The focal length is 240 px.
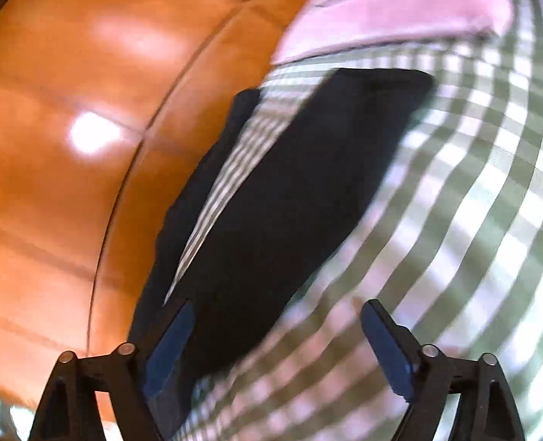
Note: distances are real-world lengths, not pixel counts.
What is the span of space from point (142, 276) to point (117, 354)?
23.25 inches

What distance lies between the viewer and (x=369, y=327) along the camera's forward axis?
0.09 m

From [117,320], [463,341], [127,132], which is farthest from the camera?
[117,320]

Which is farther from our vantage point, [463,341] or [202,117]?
[202,117]

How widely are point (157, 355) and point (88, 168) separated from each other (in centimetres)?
52.4

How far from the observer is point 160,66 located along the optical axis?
0.38 meters

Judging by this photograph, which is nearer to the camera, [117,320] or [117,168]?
[117,168]

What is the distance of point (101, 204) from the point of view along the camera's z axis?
442mm

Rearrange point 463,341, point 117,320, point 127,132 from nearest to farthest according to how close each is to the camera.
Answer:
point 463,341
point 127,132
point 117,320

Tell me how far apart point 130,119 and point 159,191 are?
182 mm

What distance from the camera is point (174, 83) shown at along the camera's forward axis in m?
0.41

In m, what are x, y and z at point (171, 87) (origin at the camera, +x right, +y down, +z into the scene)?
(-0.212, -0.286, 0.410)

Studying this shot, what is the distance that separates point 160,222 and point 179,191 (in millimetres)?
94

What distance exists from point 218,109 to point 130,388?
52.4 centimetres

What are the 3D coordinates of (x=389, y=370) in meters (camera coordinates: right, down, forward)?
(0.047, 0.059, 0.070)

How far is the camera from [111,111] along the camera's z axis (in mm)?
374

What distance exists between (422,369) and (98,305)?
30.56 inches

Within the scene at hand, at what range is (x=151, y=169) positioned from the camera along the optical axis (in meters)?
0.47

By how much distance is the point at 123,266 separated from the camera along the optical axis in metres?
0.53

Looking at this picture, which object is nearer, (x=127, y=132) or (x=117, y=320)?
(x=127, y=132)

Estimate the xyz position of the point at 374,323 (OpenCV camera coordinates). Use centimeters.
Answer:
(4.6, 4.6, 9.0)

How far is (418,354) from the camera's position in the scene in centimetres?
6.2

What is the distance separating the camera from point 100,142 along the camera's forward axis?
39.0 centimetres
